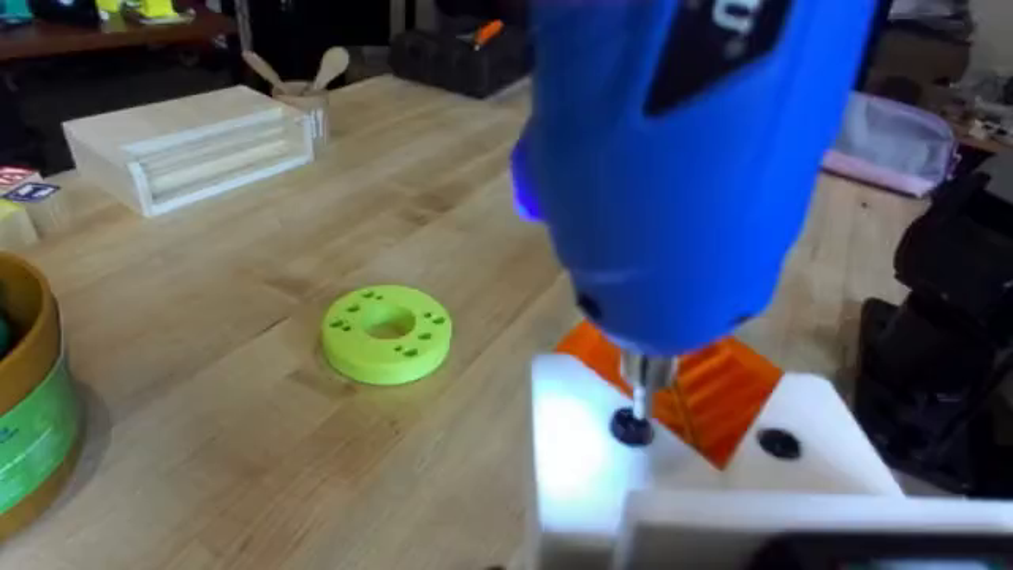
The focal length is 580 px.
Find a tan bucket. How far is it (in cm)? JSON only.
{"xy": [29, 402], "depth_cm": 26.3}
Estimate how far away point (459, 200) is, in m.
0.612
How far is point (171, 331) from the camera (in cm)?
40.8
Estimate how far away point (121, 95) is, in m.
2.621
